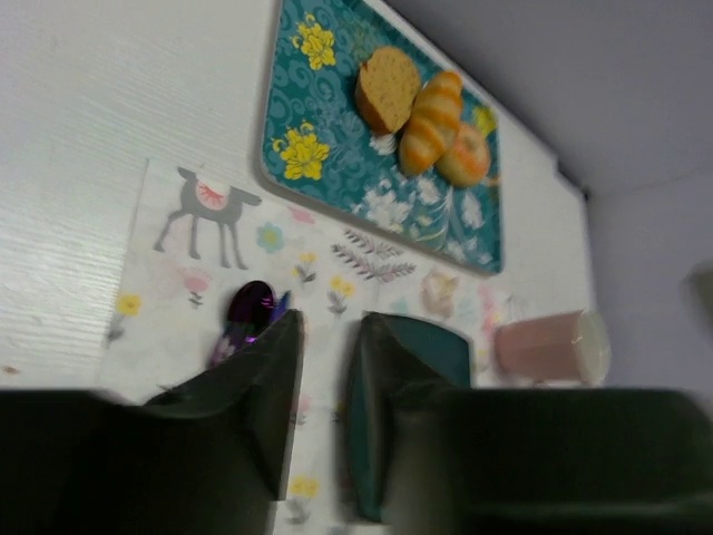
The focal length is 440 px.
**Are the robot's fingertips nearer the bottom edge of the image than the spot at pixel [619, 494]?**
No.

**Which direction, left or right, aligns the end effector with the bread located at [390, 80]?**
Right.

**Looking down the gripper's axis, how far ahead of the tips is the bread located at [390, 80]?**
0.382 meters.

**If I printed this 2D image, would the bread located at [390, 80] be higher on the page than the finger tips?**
Yes.

